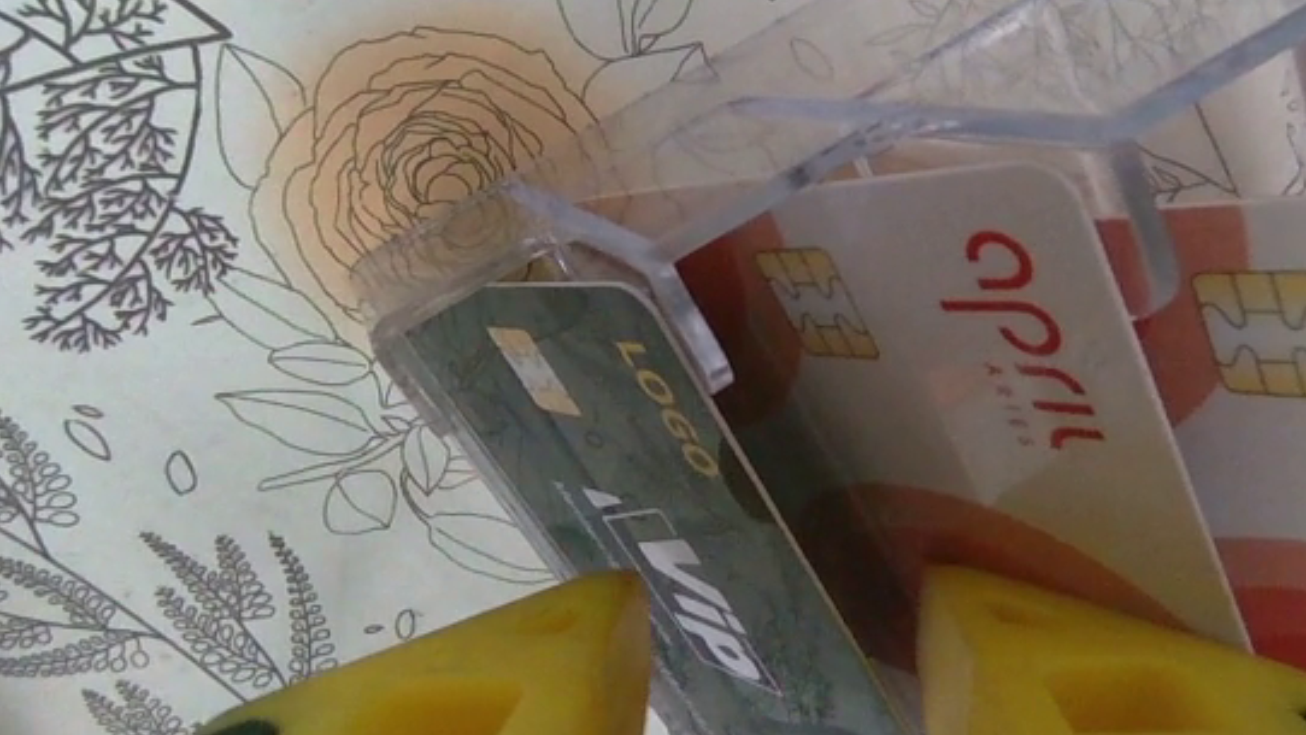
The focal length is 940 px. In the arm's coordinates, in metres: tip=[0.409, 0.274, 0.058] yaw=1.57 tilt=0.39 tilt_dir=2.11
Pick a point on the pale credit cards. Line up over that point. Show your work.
Pale credit cards: at (1032, 398)
Going straight down, the gripper lands at: (785, 610)
Error right in the image ~ 0.010 m
Error up in the image ~ 0.030 m
Image right, in the arm's axes = (cos(yaw), sin(yaw)) = (cos(1.57), sin(1.57)) = (0.001, 1.000)
Image up, in the arm's axes = (-sin(yaw), cos(yaw)) = (-1.000, 0.001)
Move = error right * image right + error up * image up = 0.010 * (0.001, 1.000) + 0.030 * (-1.000, 0.001) = (-0.030, 0.010) m
Goal = tip + move = (0.409, 0.274) + (-0.030, 0.010) = (0.379, 0.284) m
Length of the move = sqrt((-0.030)**2 + 0.010**2) = 0.032 m
Lined up already (within 0.02 m)? 0.032 >= 0.02, so no
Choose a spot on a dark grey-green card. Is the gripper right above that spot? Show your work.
Dark grey-green card: at (680, 504)
Going straight down, the gripper lands at: (785, 610)
Error right in the image ~ -0.011 m
Error up in the image ~ 0.016 m
Image right, in the arm's axes = (cos(yaw), sin(yaw)) = (cos(1.57), sin(1.57)) = (0.001, 1.000)
Image up, in the arm's axes = (-sin(yaw), cos(yaw)) = (-1.000, 0.001)
Move = error right * image right + error up * image up = -0.011 * (0.001, 1.000) + 0.016 * (-1.000, 0.001) = (-0.016, -0.011) m
Goal = tip + move = (0.409, 0.274) + (-0.016, -0.011) = (0.393, 0.263) m
Length of the move = sqrt((-0.016)**2 + (-0.011)**2) = 0.019 m
Lined up (within 0.02 m)? 0.019 < 0.02, so yes
